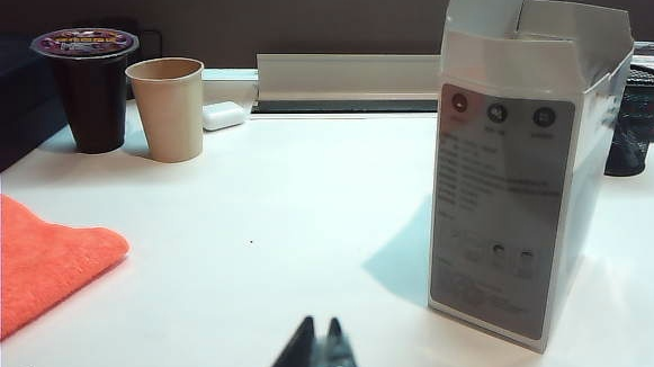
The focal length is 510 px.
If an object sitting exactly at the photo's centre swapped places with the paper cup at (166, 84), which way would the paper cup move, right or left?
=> right
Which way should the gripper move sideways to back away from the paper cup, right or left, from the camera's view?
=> right
